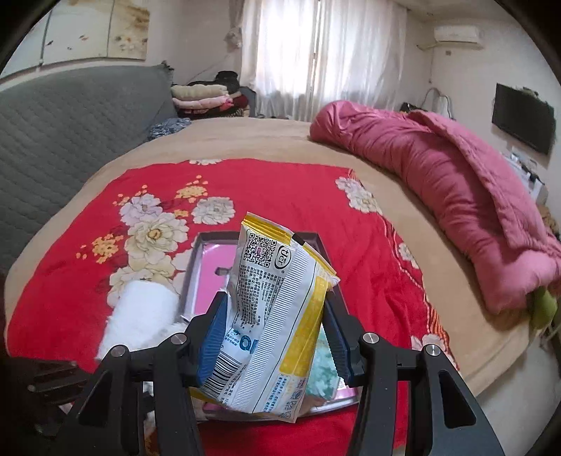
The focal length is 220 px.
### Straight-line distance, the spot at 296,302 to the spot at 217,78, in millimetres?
2910

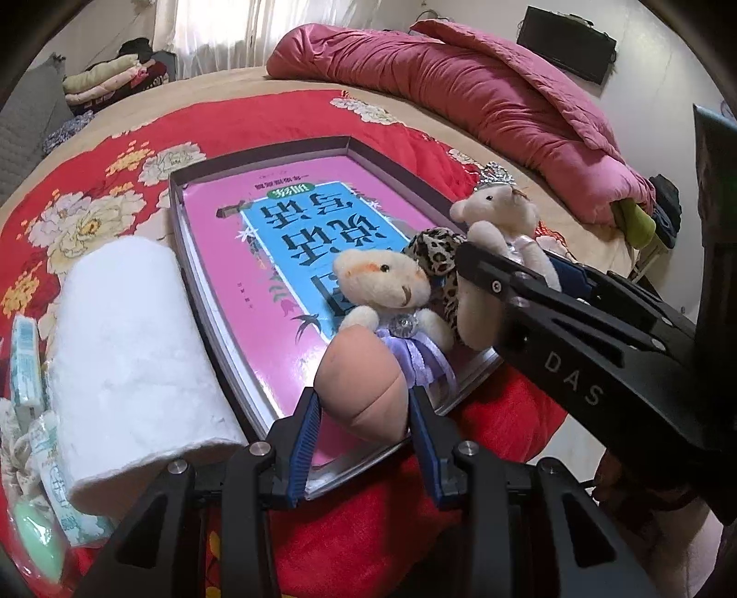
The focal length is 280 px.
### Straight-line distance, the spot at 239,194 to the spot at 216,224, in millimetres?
49

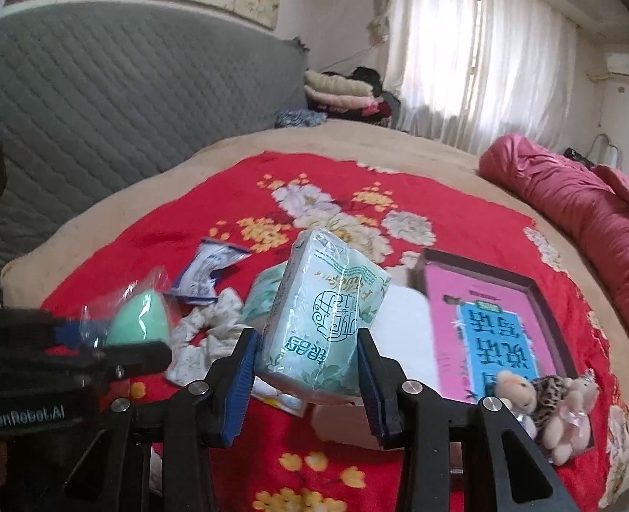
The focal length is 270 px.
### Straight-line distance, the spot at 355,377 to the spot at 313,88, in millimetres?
2034

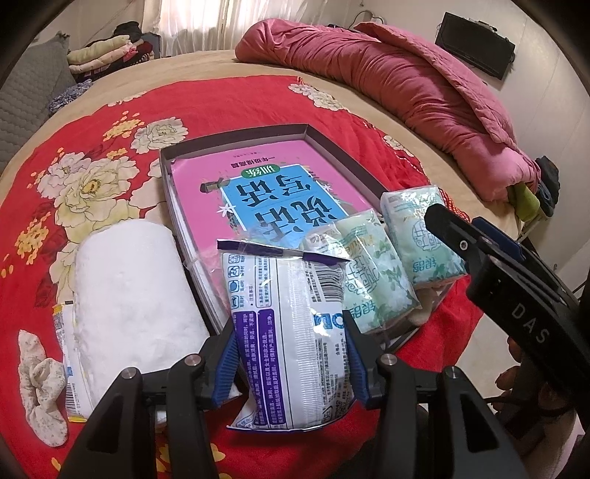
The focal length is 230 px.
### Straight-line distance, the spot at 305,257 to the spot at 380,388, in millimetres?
74

